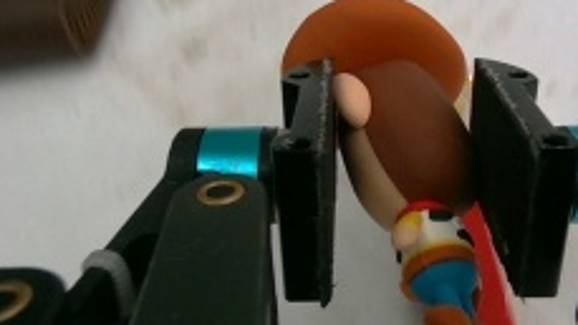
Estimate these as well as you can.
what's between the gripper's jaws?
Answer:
a toy cowboy figurine
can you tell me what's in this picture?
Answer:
a black gripper with shiny teal parts is around a big-headed cowboy toy with an orange-brown hat, over a pale surface with a blurry brown object in the corner.
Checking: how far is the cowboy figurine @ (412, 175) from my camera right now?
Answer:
Looks like 9.9cm.
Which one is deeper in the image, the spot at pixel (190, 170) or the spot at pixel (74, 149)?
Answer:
The spot at pixel (74, 149) lies farther out.
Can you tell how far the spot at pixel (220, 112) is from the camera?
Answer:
Estimated at 17.8cm.
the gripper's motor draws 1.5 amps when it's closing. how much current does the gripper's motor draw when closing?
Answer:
it draws 1.5 amps.
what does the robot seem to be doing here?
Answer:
grasping a small toy
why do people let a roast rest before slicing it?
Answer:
resting helps the meat hold on to its juices when you cut it.
